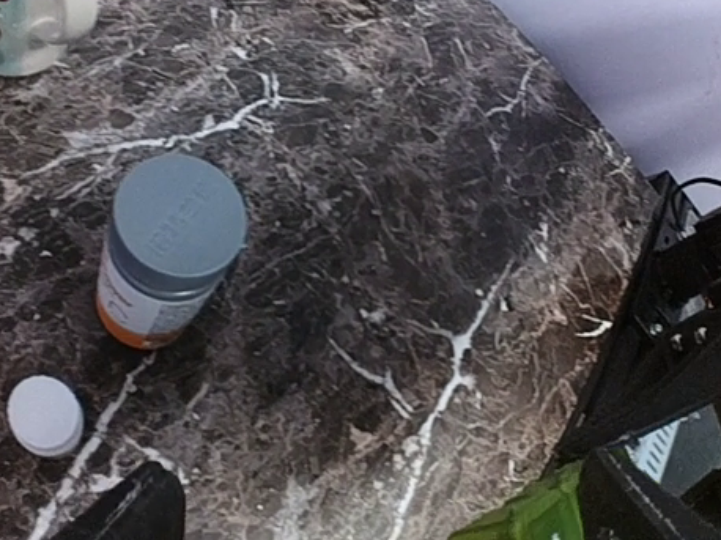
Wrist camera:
Q1. Going sideways from the left border of the picture to the bottle at (180, 218), would the path cross the small white cap at (43, 408)'s horizontal position? Format: JSON
A1. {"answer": "yes"}

Q2. In the camera image, does the small white cap at (43, 408) fail to be on the gripper's right? Format: JSON
A2. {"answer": "yes"}

Q3. Holding the bottle at (180, 218) still, which way must the gripper be shifted, right or left as the camera sees it, to end up at the bottle at (180, 218)? Format: JSON
A3. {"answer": "left"}

